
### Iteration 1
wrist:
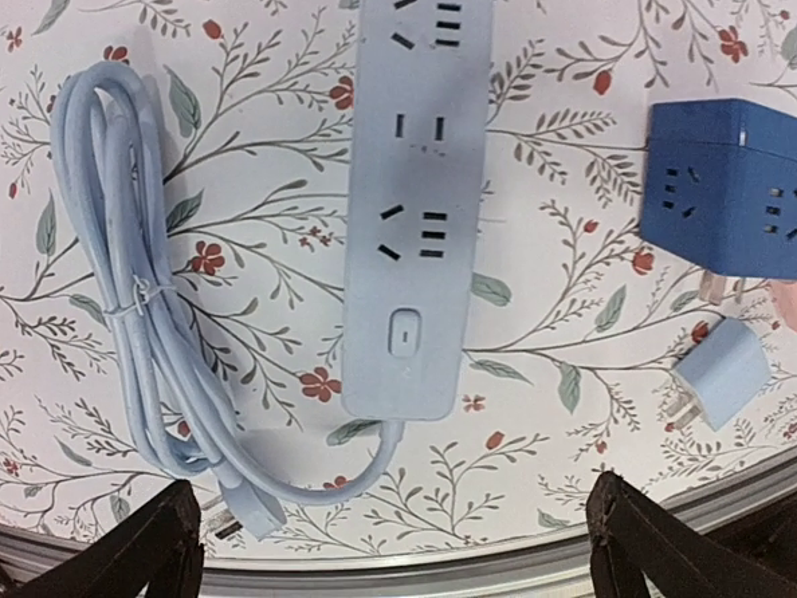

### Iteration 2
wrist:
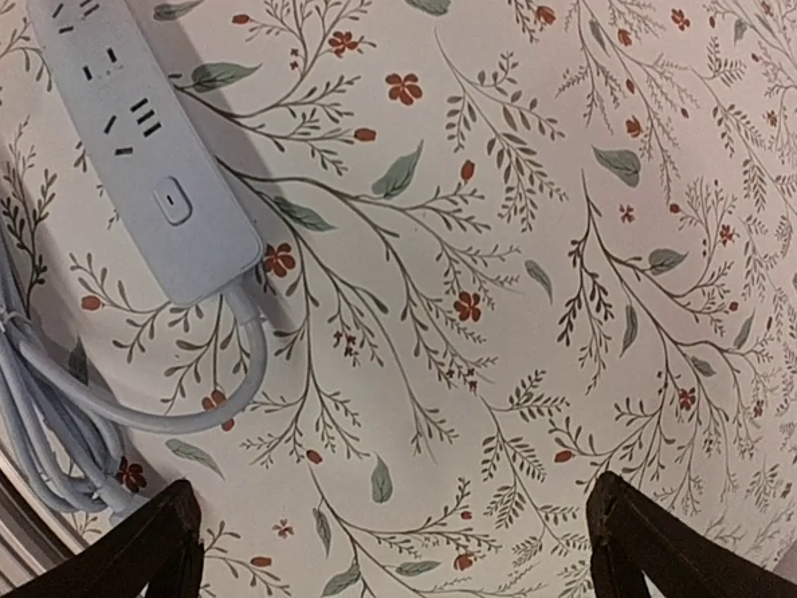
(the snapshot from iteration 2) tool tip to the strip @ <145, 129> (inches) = 6.2
